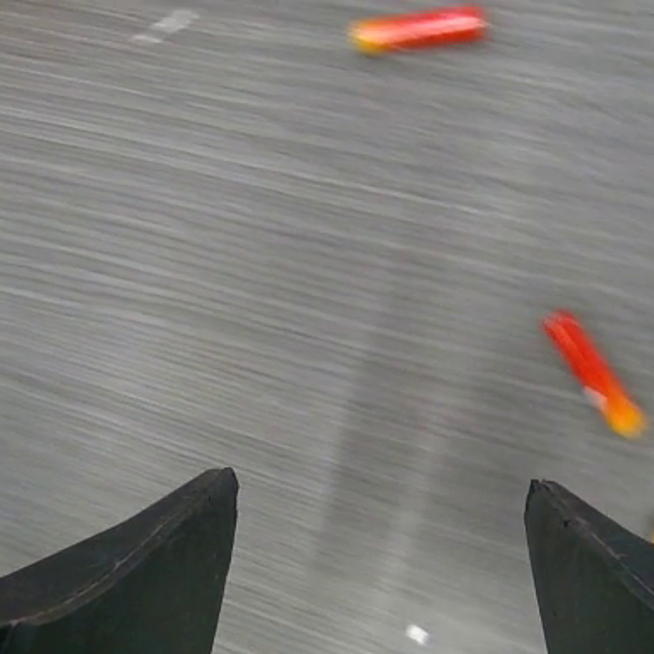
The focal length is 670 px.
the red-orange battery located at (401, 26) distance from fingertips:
16 cm.
